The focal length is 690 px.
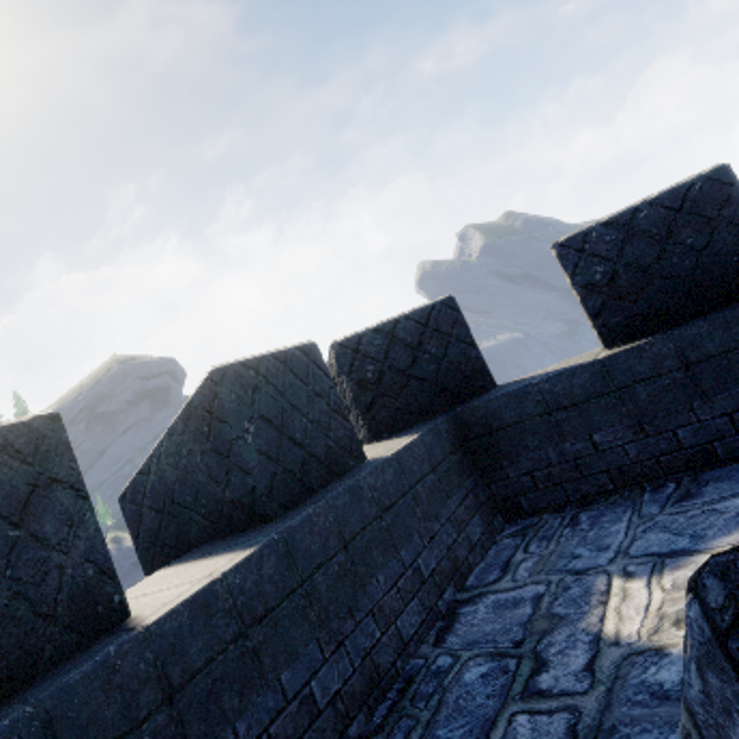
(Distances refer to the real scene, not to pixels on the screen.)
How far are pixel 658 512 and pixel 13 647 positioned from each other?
4.21 meters

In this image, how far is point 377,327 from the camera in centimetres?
660

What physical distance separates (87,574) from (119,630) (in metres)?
0.26

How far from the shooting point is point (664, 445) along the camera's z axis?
5.78 metres

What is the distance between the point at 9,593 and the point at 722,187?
17.8 feet

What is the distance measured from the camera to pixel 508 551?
5.64m

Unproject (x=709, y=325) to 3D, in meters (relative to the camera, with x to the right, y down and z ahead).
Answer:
(2.38, -0.36, 5.50)

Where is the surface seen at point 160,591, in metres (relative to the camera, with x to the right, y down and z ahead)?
(-1.03, 1.07, 3.35)

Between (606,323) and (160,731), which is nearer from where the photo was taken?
(160,731)

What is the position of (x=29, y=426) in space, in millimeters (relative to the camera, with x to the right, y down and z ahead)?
(-1510, 259, 2871)

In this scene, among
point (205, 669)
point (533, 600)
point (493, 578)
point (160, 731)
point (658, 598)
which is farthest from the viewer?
point (493, 578)

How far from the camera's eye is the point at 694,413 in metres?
5.66

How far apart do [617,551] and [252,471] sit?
2.35m

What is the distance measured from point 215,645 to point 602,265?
436 centimetres

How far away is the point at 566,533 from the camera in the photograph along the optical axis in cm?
552

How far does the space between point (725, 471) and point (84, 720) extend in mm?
4691

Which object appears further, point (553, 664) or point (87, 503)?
point (553, 664)

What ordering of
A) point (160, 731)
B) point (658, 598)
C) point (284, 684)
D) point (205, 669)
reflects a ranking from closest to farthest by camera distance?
point (160, 731)
point (205, 669)
point (284, 684)
point (658, 598)

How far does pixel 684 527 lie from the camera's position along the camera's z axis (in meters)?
4.79

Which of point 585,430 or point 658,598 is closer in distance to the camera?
point 658,598

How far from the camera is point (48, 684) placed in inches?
95.9

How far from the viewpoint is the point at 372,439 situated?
646 centimetres

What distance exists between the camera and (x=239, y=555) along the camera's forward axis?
349 centimetres
